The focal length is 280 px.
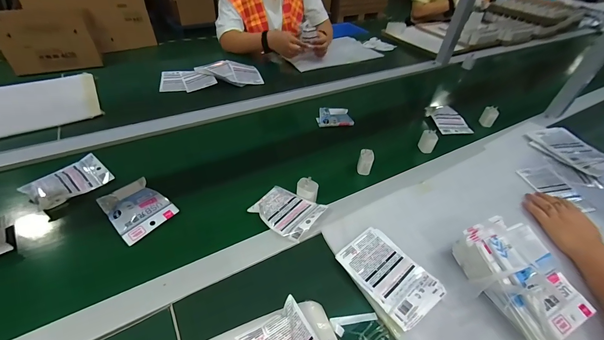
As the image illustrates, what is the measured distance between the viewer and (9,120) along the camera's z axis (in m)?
0.744

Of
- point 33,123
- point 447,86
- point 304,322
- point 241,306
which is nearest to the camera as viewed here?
point 304,322

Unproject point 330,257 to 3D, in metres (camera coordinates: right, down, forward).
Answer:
(0.049, 0.149, 0.476)

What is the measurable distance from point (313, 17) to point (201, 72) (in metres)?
0.610

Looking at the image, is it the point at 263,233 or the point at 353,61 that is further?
the point at 353,61

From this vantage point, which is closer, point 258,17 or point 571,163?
point 571,163

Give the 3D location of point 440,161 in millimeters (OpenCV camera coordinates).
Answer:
(364, -22, 732)

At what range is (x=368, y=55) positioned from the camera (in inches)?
45.32

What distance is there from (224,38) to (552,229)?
115.4 centimetres

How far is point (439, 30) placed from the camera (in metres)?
1.383

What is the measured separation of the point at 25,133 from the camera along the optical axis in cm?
77.5

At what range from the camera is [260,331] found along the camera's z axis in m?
0.354

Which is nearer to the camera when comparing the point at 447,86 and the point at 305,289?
the point at 305,289

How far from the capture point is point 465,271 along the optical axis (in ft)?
1.529

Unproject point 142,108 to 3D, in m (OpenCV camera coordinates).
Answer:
(-0.457, -0.177, 0.799)

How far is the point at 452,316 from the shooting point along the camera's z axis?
1.373 feet

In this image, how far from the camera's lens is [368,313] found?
0.424 meters

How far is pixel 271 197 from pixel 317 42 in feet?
2.329

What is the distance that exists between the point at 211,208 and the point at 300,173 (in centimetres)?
29.9

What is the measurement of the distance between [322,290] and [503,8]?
206.7 cm

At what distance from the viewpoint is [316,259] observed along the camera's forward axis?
1.564ft

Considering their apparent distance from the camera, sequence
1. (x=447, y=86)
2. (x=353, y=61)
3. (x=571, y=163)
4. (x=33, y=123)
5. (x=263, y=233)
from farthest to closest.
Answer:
(x=447, y=86)
(x=353, y=61)
(x=33, y=123)
(x=571, y=163)
(x=263, y=233)

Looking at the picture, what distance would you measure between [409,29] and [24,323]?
176.8 centimetres
